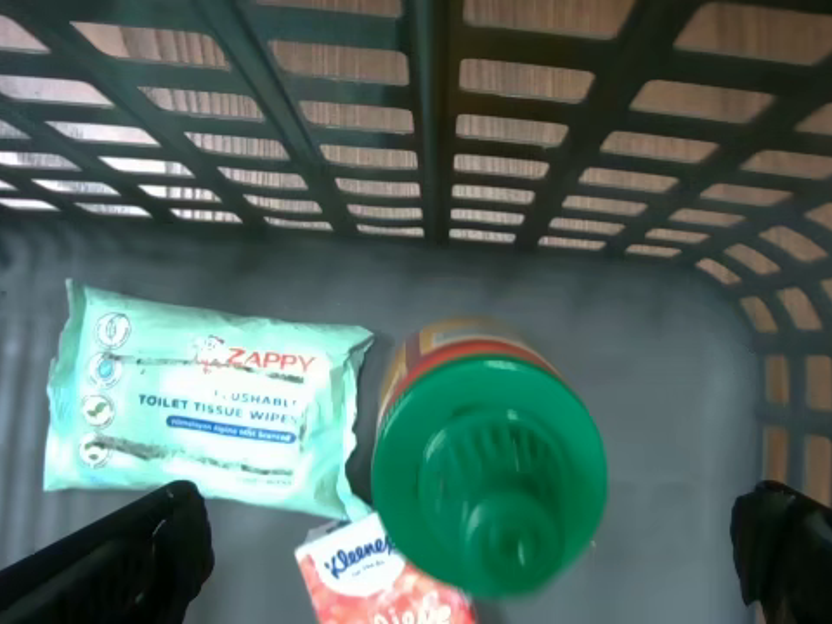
The forward offset of the small tissue pack seen at x=378, y=586 from the gripper's fingertips along the approach axis is 7.6 cm.
Getting the fingertips onto the green-capped bottle seen at x=487, y=472 requires moving 0.2 cm right, 1.5 cm up and 0.6 cm back.
For a straight-on approach to the small tissue pack seen at x=378, y=586, shift the end effector 3.8 cm left and 11.7 cm down.
The wipes pack seen at x=201, y=408 lies ahead of the gripper tips, along the gripper axis, by 10.2 cm.
